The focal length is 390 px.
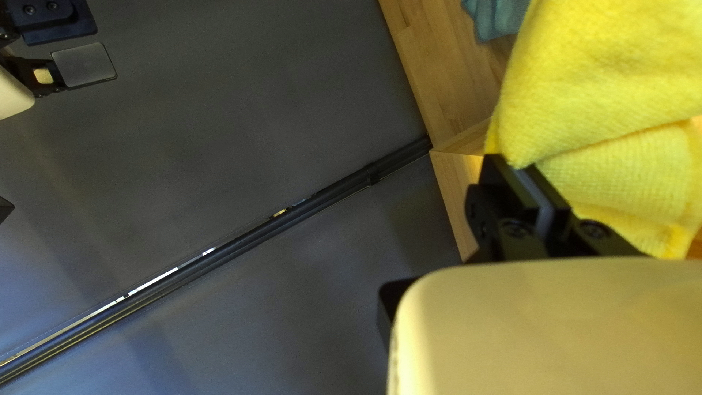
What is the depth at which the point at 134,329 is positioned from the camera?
60.3 cm

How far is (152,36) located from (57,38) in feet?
1.04

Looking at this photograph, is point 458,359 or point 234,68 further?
point 234,68

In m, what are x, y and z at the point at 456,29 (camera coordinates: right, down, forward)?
(0.164, -0.235, 0.570)

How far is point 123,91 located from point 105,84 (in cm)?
2.5

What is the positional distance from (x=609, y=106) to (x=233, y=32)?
2.000 feet

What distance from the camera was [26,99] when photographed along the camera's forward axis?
11.58 inches

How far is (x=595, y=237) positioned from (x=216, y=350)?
670mm

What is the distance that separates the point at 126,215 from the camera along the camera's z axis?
58.6 cm

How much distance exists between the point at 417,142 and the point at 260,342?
18.66 inches

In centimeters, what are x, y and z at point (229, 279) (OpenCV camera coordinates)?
(-19.8, 15.4, 65.0)

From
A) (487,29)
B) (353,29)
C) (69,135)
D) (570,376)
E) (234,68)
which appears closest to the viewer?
(570,376)

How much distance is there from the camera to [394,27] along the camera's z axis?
0.69m

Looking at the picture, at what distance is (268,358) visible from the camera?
68.5cm

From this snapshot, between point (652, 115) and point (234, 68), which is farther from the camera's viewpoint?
point (234, 68)

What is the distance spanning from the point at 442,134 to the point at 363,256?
0.27 m

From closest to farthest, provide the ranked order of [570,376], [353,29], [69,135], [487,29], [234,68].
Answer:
[570,376], [487,29], [69,135], [234,68], [353,29]

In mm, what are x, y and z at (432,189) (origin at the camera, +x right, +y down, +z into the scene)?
(177, 2, 788)

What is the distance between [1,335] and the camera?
0.54 meters

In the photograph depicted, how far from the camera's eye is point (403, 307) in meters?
0.07

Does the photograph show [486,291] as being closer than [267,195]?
Yes

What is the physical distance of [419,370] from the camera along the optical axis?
0.200ft

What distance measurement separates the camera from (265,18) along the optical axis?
63.9 cm
